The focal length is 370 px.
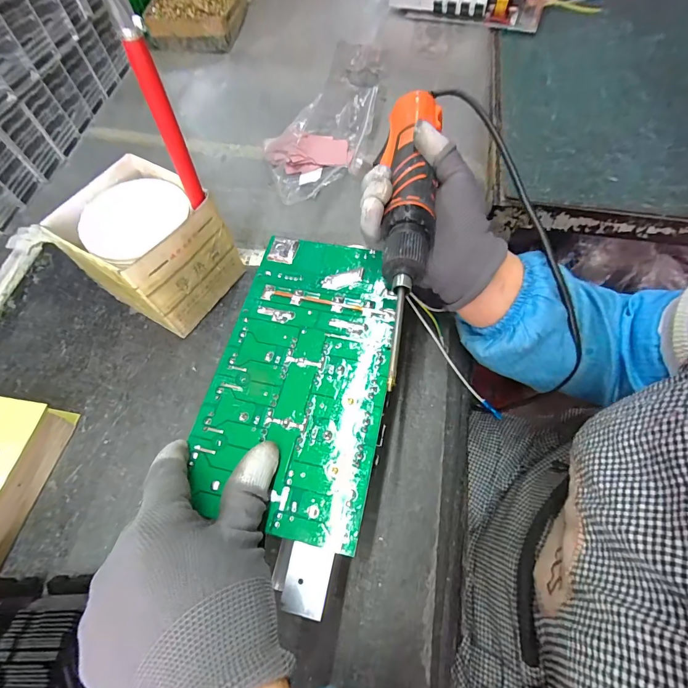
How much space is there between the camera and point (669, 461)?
20.5 centimetres

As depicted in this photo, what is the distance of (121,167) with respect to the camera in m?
0.36

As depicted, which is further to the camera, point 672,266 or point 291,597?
point 672,266

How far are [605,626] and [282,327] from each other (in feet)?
0.86

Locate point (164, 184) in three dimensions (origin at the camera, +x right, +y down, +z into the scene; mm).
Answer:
(-169, -150, 351)

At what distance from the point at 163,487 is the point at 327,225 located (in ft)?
1.11

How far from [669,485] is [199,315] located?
39.7 centimetres

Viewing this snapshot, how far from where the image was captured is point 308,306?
11.65 inches

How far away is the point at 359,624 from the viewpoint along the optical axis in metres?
0.27

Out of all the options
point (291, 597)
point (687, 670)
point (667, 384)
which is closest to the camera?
point (687, 670)

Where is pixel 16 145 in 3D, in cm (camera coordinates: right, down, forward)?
(-42.7, -25.9, 48.5)

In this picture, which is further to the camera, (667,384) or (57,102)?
(57,102)

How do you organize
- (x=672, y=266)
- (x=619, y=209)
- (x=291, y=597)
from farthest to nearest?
(x=672, y=266) > (x=619, y=209) > (x=291, y=597)

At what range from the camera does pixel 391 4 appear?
30.50 inches

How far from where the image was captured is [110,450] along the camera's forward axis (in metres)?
0.34

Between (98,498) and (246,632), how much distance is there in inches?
9.39

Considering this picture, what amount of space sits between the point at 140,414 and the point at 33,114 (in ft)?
1.52

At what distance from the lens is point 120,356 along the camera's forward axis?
386 millimetres

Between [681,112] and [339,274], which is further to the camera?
[681,112]

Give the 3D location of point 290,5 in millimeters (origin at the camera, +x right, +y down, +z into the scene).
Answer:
(-126, -804, 882)

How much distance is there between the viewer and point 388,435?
0.33m

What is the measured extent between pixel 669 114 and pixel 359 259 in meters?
0.58

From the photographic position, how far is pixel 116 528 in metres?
0.31
